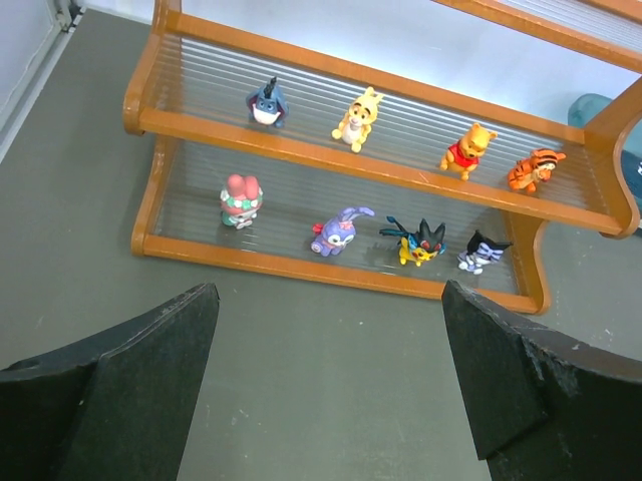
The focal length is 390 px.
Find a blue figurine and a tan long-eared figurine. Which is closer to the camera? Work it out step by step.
Blue figurine: at (266, 102), depth ≈ 30.7 cm
Tan long-eared figurine: at (353, 129), depth ≈ 34.0 cm
Depths: 30.7 < 34.0
Closer to the camera: blue figurine
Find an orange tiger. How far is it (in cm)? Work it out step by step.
Pixel: (536, 169)
Endpoints: (512, 188), (554, 152)
Apparent span = √((554 - 512)² + (188 - 152)²) = 55 px
True span ≈ 4.9 cm
Distance from the camera = focal length · true span / apparent span = 390 · 4.9 / 55 = 34.7 cm
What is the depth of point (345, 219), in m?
0.406
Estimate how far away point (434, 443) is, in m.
0.401
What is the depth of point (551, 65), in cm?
66.2
